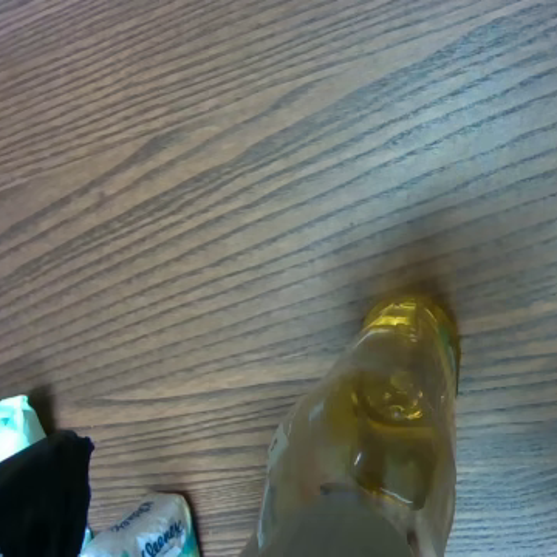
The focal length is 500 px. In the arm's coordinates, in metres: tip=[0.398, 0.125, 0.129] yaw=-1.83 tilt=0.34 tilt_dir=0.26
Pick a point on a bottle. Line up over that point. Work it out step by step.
Bottle: at (389, 418)
Going straight down, the gripper lands at: (351, 459)
Gap right in the image ≈ 0.006 m
Gap up in the image ≈ 0.003 m
Image right, in the arm's axes = (cos(yaw), sin(yaw)) = (cos(-1.83), sin(-1.83)) = (-0.256, -0.967)
Image up, in the arm's axes = (-sin(yaw), cos(yaw)) = (0.967, -0.256)
Move = gap right × image right + gap up × image up = 0.006 × (-0.256, -0.967) + 0.003 × (0.967, -0.256) = (0.001, -0.007) m
New position = tip + move = (0.398, 0.125) + (0.001, -0.007) = (0.399, 0.118) m
Distance to move = √(0.001² + (-0.007)²) = 0.007 m
Lined up before moving (within 0.02 m)? 0.007 < 0.02, so yes
